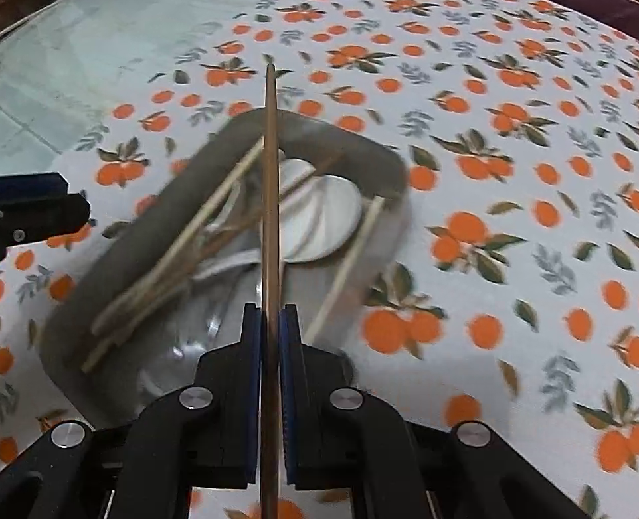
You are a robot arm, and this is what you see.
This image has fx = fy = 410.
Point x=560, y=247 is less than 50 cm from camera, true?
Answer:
yes
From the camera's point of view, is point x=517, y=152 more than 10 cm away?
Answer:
yes
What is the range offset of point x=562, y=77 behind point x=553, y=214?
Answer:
7.8 cm
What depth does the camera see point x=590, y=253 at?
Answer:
24.0 cm
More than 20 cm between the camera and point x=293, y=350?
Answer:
no
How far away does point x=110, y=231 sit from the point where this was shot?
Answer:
27.3 cm
